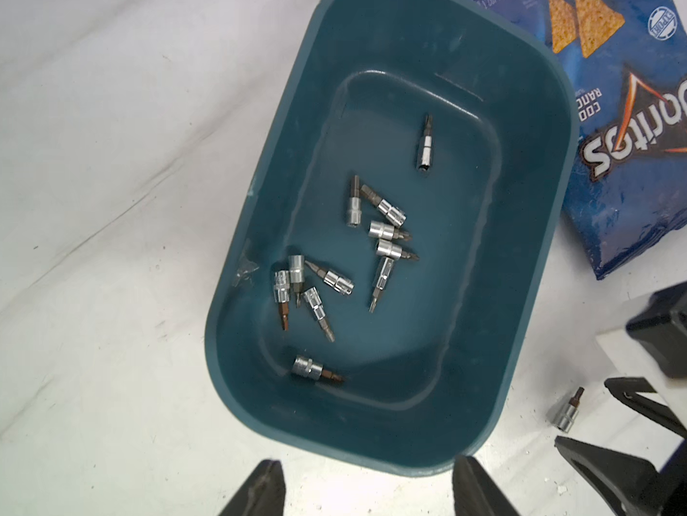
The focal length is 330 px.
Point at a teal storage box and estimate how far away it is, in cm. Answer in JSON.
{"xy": [399, 57], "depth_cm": 22.4}
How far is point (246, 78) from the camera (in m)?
0.220
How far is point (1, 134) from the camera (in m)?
0.196
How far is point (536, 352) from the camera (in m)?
0.257
